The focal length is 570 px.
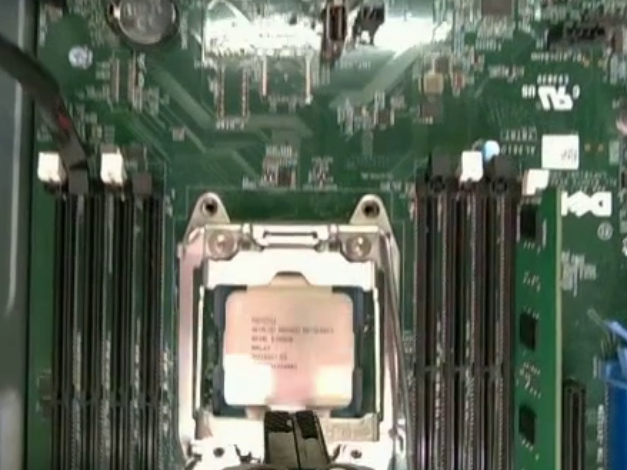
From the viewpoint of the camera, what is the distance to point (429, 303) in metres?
0.197

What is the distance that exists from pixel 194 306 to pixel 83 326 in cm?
3.9

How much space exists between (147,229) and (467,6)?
0.445 ft

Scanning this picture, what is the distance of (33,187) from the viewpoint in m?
0.188

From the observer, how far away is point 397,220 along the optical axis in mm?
198

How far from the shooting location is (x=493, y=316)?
0.198 meters

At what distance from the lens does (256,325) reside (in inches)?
7.40

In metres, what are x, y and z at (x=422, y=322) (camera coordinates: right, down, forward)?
(0.037, 0.029, 0.197)

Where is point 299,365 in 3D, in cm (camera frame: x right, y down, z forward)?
(-0.5, 4.3, 18.9)

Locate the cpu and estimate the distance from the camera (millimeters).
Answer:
[286, 345], 189 millimeters

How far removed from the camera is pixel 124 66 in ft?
0.624

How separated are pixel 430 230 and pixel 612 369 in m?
0.077

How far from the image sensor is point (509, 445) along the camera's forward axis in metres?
0.201

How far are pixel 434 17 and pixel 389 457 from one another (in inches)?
6.01

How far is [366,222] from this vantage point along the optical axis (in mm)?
196
